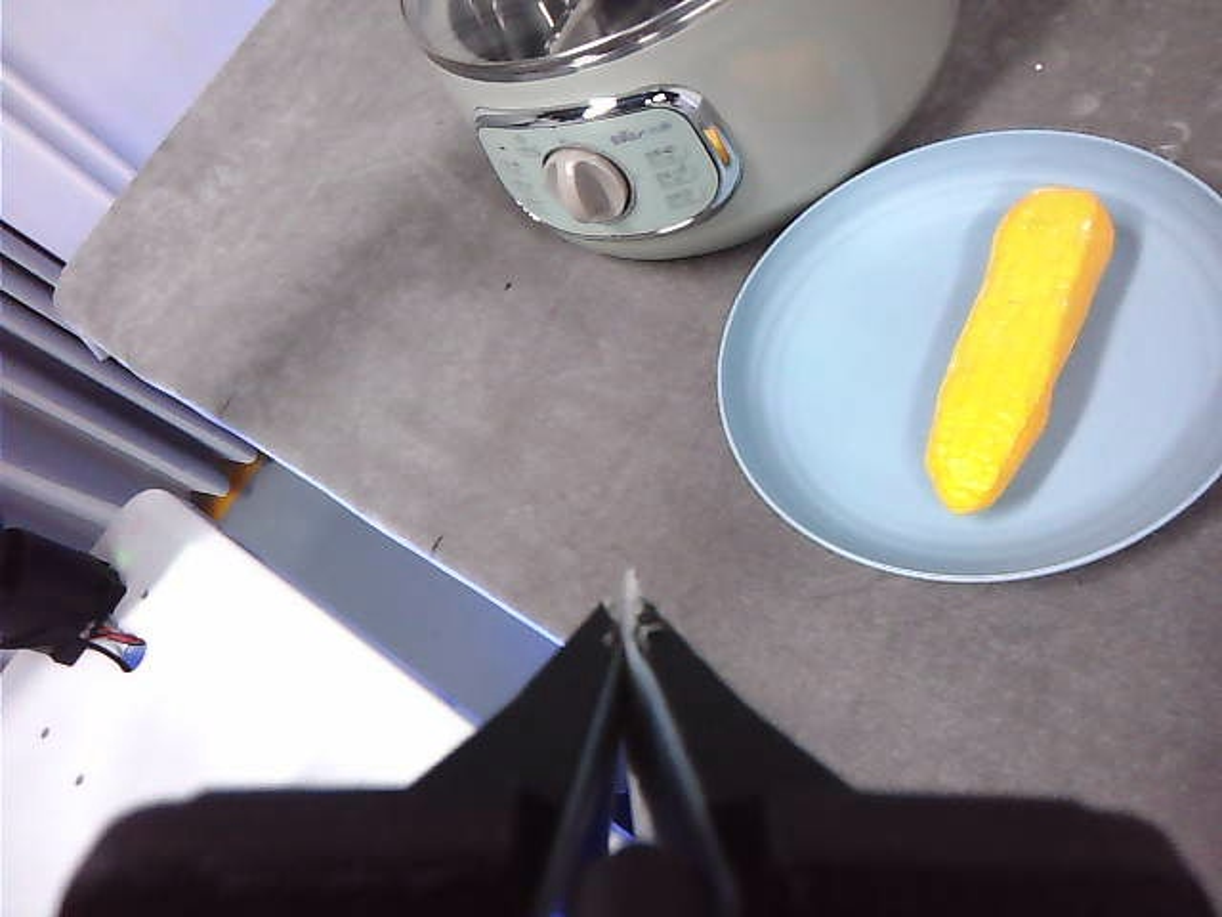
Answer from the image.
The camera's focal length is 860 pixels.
Horizontal move in the image needed to bring the lid @ (485, 39) to the plate @ (850, 310): right.
The plate @ (850, 310), as compared with the yellow corn @ (1051, 256), is found further to the left in the image.
In this shot, the vertical image direction of the yellow corn @ (1051, 256) with respect to the lid @ (485, 39) is down.
